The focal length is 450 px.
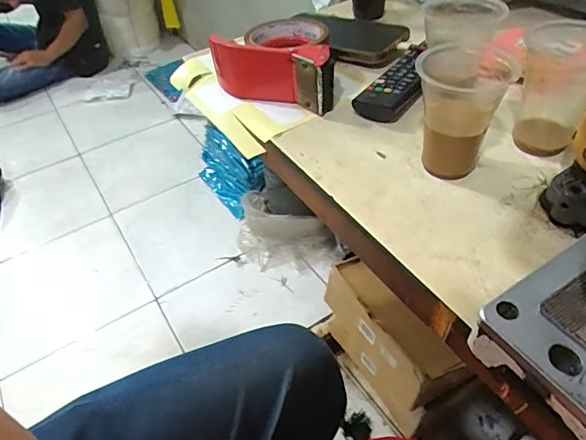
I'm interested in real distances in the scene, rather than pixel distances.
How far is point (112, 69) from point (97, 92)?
23.2cm

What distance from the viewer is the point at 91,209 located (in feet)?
4.673

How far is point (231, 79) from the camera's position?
0.518 m

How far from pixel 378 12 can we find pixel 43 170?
4.498ft

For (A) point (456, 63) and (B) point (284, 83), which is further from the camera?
(B) point (284, 83)

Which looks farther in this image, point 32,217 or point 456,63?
point 32,217

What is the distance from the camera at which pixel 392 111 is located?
0.440 metres

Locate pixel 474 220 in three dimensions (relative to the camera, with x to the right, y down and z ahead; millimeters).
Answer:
(140, 0, 345)

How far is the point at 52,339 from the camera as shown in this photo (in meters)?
1.174

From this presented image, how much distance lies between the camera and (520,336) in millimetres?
153

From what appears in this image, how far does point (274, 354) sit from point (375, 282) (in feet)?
1.130

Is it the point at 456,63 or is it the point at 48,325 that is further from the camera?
the point at 48,325

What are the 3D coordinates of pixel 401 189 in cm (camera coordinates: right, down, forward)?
(9.1, -2.5, 37.6)

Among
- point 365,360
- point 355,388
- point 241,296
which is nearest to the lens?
point 365,360

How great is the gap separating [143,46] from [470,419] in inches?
74.54

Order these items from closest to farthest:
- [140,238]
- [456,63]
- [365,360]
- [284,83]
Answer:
1. [456,63]
2. [284,83]
3. [365,360]
4. [140,238]

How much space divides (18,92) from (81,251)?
3.039 ft

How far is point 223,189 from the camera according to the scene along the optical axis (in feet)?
4.820

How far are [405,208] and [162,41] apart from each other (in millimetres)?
2252

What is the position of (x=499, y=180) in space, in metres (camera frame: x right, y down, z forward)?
(0.171, -0.033, 0.370)

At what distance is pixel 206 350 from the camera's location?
466 millimetres

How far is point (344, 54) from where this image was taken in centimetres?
50.8

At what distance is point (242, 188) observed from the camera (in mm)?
1413
